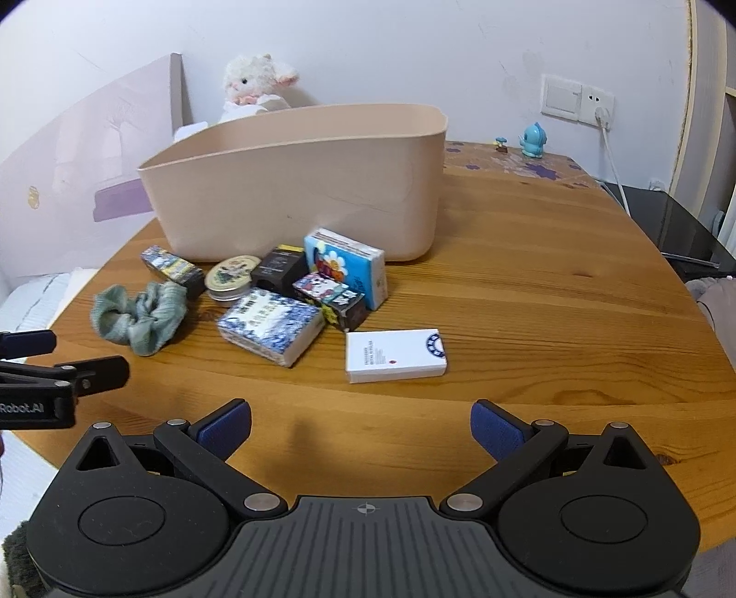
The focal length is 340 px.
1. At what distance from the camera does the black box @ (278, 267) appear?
About 257 mm from the camera.
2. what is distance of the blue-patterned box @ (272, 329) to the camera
220 mm or so.
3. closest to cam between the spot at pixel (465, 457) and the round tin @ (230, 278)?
That would be the spot at pixel (465, 457).
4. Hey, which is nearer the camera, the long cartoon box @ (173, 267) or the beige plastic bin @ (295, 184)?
The beige plastic bin is nearer.
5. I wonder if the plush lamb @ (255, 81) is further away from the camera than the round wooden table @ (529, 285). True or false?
true
